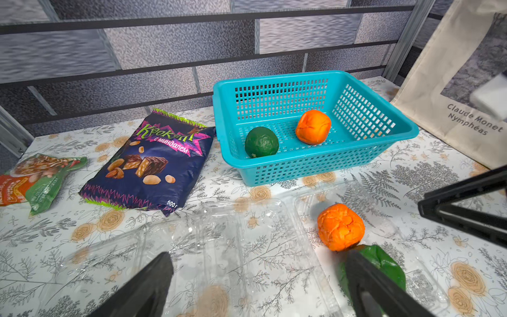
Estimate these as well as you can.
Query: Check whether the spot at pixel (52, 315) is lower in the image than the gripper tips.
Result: Yes
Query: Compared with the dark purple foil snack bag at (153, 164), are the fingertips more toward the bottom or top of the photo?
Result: Bottom
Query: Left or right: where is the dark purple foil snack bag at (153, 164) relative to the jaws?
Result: Left
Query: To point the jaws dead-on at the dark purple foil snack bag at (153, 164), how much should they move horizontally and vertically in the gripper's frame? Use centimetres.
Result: Left: 17.8 cm / down: 6.3 cm
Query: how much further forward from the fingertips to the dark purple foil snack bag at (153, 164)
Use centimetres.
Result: 21.0 cm
